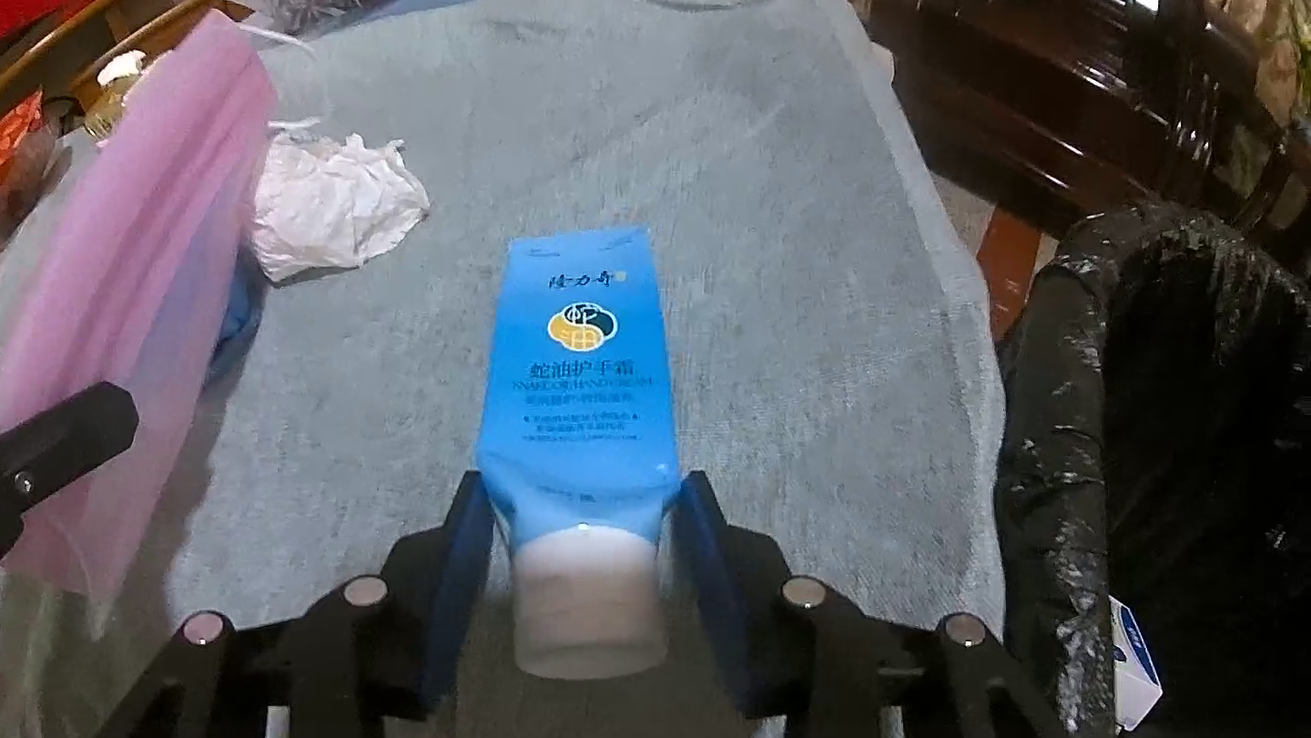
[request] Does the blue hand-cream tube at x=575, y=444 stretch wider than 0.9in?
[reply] Yes
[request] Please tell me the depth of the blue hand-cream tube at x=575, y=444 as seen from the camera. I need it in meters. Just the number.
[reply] 0.123
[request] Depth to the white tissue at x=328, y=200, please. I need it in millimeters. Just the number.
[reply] 184
